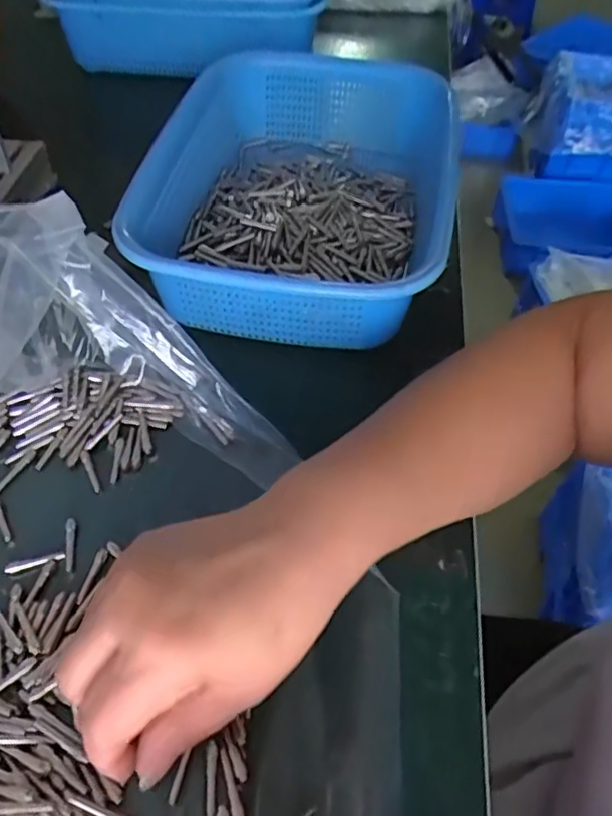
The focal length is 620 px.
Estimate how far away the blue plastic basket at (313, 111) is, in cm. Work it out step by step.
Opposite edges: (120, 201), (457, 199)
Real span ≈ 25.5 cm
Span in the image = sqrt((457 - 120)^2 + (201 - 199)^2) = 337 px
Distance from the camera = focal length * real span / span in the image = 620 * 25.5 / 337 = 46.9 cm
